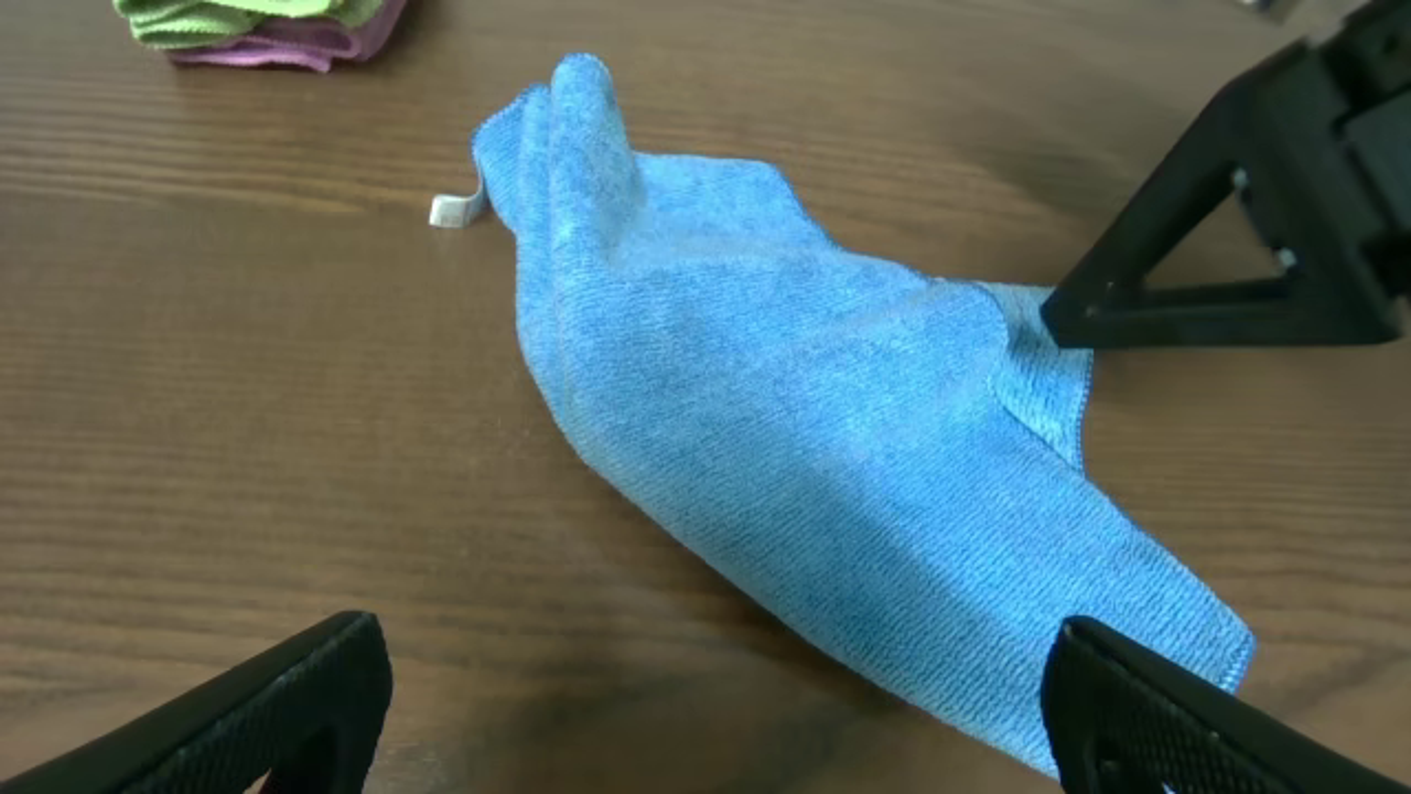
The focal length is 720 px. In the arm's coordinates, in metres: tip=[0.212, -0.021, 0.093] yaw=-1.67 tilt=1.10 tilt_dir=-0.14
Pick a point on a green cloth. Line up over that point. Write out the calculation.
Green cloth: pixel (203, 31)
Going straight down, the gripper lands at: (663, 781)
Offset right in the image ~ -0.219 m
Offset up in the image ~ 0.283 m
Image right, in the arm's axes = (cos(yaw), sin(yaw)) = (cos(-1.67), sin(-1.67)) = (-0.099, -0.995)
Image up, in the arm's axes = (-sin(yaw), cos(yaw)) = (0.995, -0.099)
Move = offset right * image right + offset up * image up = -0.219 * (-0.099, -0.995) + 0.283 * (0.995, -0.099) = (0.303, 0.190) m
New position = tip + move = (0.212, -0.021) + (0.303, 0.190) = (0.515, 0.169) m
Distance to move = sqrt(0.303**2 + 0.190**2) = 0.358 m
Already lined up (within 0.02 m)? 0.358 >= 0.02, so no
